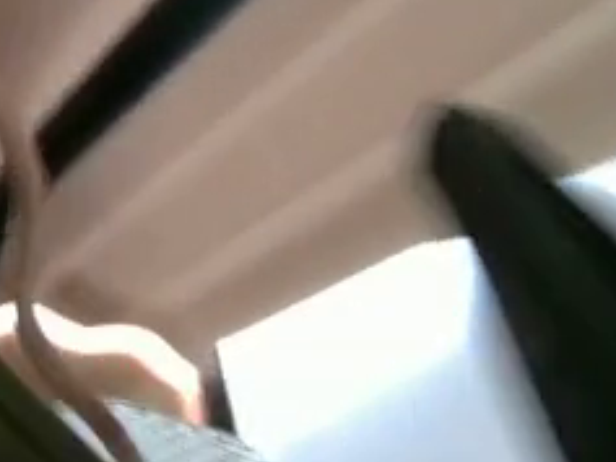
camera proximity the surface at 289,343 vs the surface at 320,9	the surface at 320,9
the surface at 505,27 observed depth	30.3 inches
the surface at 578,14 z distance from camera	30.0 inches
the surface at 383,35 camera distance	29.3 inches
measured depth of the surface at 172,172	35.3 inches
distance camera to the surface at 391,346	45.2 inches
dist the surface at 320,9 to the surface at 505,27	6.8 inches
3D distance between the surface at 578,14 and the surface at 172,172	16.0 inches
